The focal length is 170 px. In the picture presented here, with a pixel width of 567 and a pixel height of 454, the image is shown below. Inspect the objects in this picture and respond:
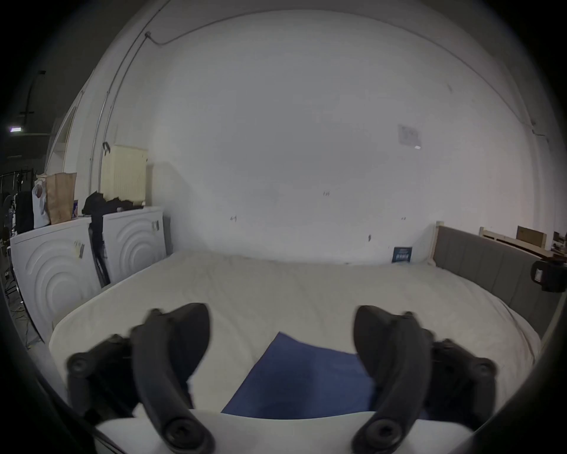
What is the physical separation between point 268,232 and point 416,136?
1388mm

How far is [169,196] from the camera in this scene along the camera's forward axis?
4.007ft

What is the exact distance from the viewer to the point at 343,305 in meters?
0.605

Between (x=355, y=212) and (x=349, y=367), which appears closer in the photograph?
(x=349, y=367)

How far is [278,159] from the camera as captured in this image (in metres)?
1.079

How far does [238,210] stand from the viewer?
1167 mm

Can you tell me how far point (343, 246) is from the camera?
3.683ft

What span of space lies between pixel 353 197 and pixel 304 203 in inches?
13.31

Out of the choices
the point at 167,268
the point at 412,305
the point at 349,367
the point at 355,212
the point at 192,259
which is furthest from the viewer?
the point at 355,212

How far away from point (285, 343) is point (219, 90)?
5.499 feet

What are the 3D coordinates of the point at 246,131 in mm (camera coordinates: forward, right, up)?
(1065, -267, 690)

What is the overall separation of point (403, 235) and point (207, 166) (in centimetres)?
156.5

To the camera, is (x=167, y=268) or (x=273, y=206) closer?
(x=167, y=268)

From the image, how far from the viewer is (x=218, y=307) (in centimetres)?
55.4

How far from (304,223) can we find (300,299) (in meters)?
0.576

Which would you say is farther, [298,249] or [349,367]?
[298,249]

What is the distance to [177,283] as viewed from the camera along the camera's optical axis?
2.192ft

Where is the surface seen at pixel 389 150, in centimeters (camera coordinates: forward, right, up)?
(97.3, 75.8, 56.1)

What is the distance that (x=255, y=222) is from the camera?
1.165 m

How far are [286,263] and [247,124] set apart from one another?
1.015 m

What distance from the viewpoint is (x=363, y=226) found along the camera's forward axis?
1087mm

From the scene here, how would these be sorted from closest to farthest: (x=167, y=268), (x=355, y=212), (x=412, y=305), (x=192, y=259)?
1. (x=412, y=305)
2. (x=167, y=268)
3. (x=192, y=259)
4. (x=355, y=212)

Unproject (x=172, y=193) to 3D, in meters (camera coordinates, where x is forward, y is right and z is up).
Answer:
(1.213, -0.943, 0.292)
